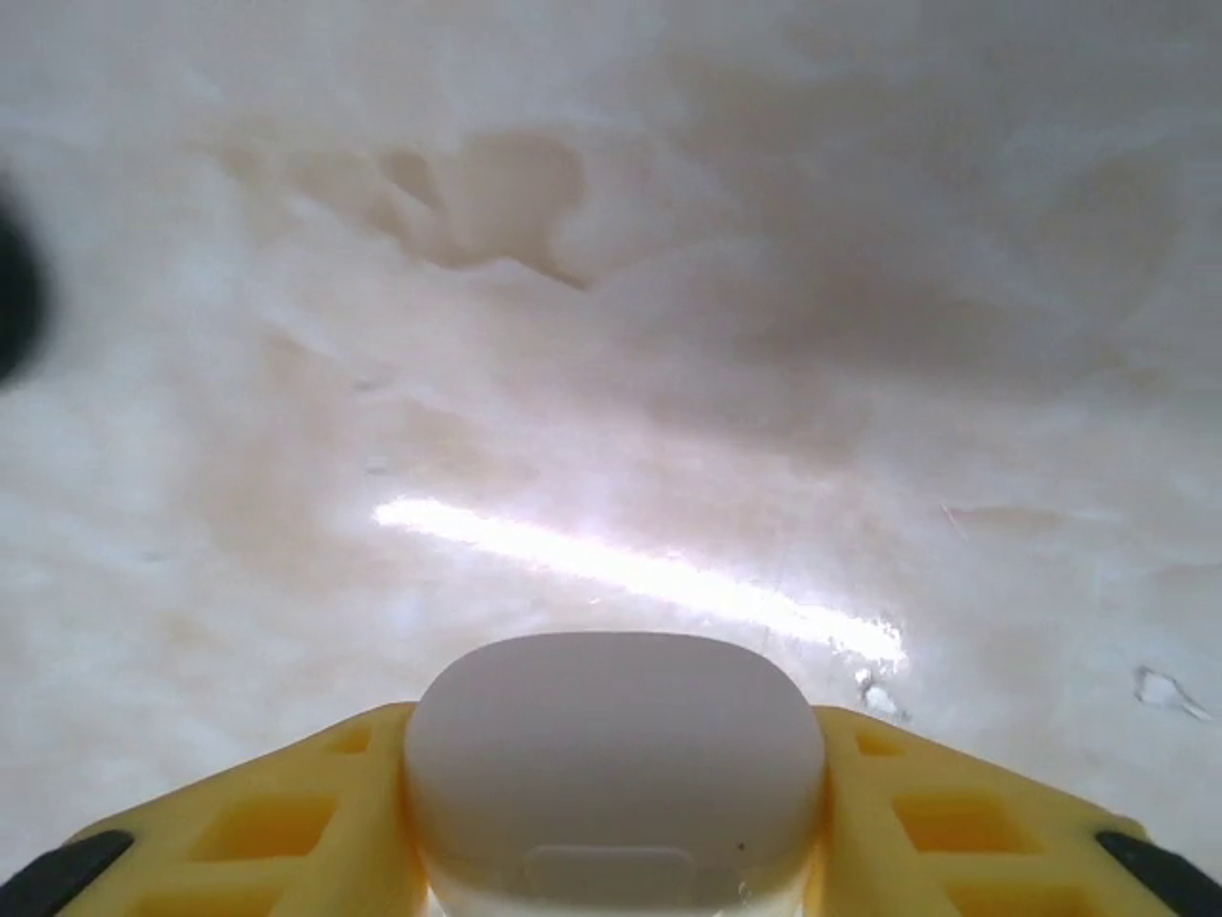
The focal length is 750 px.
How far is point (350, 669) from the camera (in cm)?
18.8
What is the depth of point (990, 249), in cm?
12.6
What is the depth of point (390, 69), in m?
0.137
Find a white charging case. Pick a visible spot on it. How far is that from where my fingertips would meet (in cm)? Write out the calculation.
Where the fingertips would meet: at (616, 750), depth ≈ 9.3 cm
White charging case: at (596, 772), depth ≈ 7.0 cm
Forward = object depth - fingertip depth = 7.0 - 9.3 = -2.3 cm
Right of the fingertips ≈ -0.2 cm
Down from the fingertips ≈ -0.7 cm
Total distance = sqrt(forward^2 + right^2 + down^2) = sqrt((-2.3)^2 + (-0.2)^2 + (-0.7)^2) = 2.4 cm
